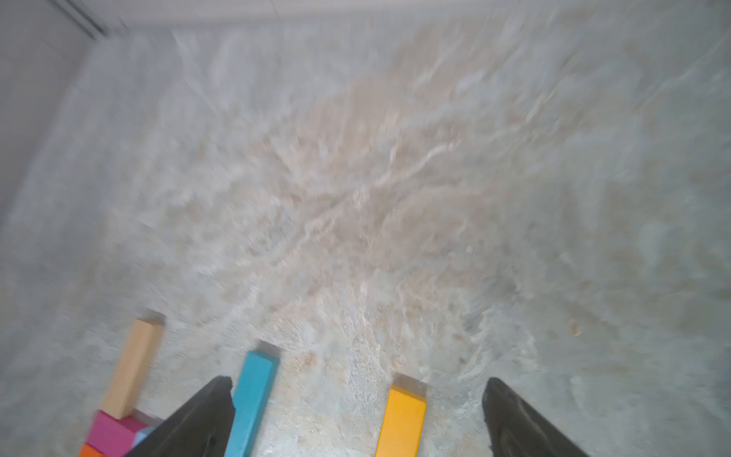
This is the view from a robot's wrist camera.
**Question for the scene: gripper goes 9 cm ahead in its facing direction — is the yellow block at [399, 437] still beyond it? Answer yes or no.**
No

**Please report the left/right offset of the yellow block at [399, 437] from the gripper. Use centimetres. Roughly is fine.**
3 cm right

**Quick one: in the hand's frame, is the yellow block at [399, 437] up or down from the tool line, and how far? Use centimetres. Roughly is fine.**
13 cm down

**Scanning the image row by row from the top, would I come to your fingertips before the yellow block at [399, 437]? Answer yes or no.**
Yes

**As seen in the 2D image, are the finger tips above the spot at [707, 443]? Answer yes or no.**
Yes

